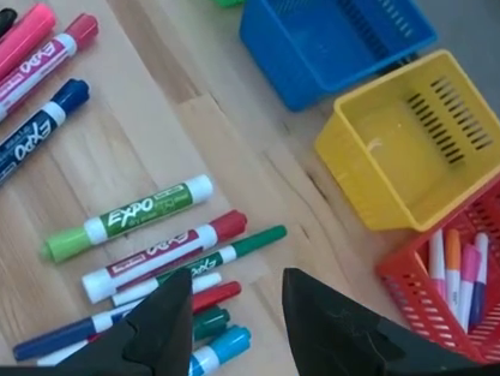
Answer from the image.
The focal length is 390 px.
1. Which way must the yellow bin at pixel [416, 144] move to reach the blue bin at pixel [323, 40], left or right?
left
2. Assuming the blue bin at pixel [323, 40] stays put, should the yellow bin at pixel [416, 144] be carried down or up in the picture to reach it?
up
